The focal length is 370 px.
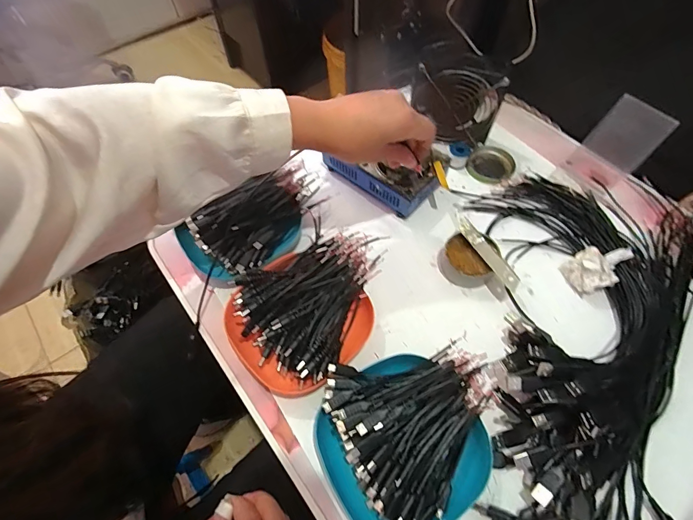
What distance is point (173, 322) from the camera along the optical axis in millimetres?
425

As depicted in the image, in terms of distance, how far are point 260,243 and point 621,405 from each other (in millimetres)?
393

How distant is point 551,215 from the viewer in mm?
485

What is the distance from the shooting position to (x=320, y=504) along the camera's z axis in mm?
329

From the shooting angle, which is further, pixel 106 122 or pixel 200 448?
pixel 200 448

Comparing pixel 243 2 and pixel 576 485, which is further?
pixel 243 2

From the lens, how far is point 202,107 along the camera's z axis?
290 millimetres

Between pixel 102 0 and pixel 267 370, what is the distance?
71.44 inches

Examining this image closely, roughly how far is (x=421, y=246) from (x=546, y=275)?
0.15m

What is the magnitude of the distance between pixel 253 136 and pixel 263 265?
0.15 metres

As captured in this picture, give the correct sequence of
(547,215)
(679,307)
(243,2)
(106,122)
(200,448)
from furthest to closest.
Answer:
(243,2) → (200,448) → (547,215) → (679,307) → (106,122)

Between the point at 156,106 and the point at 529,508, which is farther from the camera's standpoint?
the point at 529,508

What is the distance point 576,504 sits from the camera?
0.991ft

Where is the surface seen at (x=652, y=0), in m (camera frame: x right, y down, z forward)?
(0.373, -0.316, 0.449)

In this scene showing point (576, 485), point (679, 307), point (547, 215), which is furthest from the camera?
point (547, 215)

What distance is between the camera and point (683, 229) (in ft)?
1.53

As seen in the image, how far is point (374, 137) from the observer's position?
1.110 ft

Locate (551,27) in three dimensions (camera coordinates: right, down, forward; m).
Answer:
(0.285, -0.322, 0.511)

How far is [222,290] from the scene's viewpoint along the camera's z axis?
43.9 centimetres

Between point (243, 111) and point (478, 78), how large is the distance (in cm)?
32.1

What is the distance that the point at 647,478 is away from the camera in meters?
0.33

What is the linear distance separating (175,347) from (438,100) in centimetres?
45.3

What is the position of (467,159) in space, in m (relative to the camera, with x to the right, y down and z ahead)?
(0.172, -0.144, 0.526)
